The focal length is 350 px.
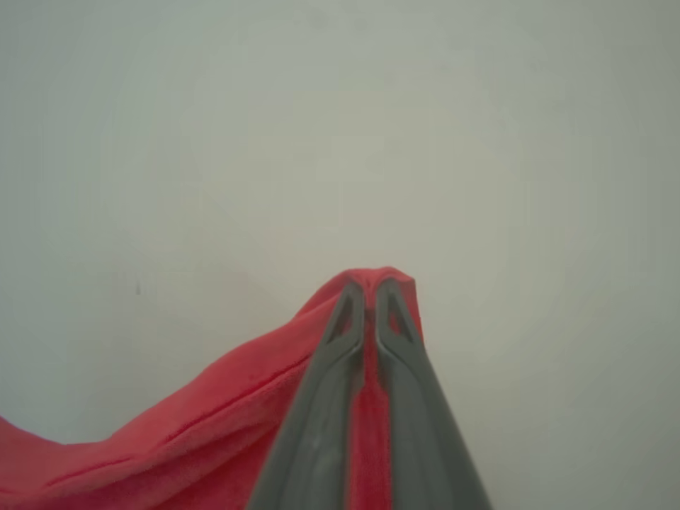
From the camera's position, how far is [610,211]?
1.158 ft

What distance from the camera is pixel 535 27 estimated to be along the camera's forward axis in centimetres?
35.1

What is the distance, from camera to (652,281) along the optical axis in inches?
13.24

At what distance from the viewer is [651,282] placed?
0.337m

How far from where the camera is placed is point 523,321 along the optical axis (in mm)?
398

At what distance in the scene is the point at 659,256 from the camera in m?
0.329
